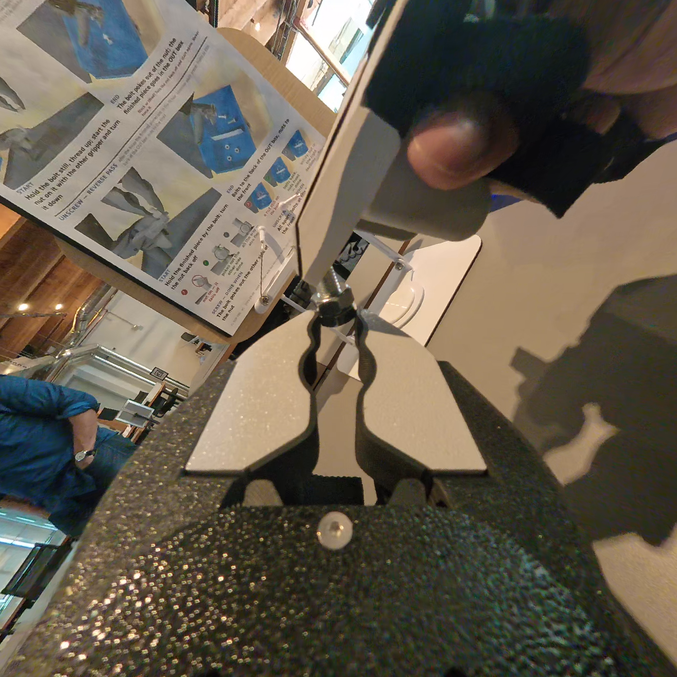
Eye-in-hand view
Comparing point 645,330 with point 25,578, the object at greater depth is point 25,578.
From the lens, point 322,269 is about 106 mm away.
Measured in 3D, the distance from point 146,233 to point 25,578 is 4889 mm.
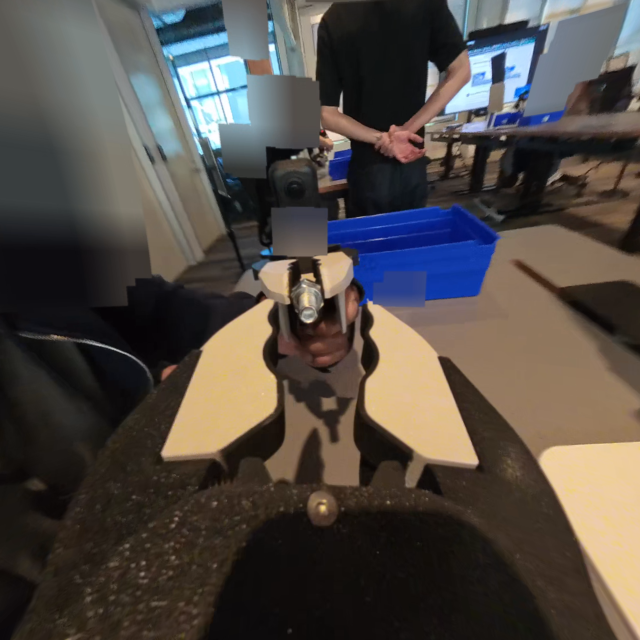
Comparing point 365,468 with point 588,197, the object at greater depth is point 588,197.
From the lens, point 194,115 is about 4027 mm away.
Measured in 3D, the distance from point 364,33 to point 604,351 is 1136 mm.
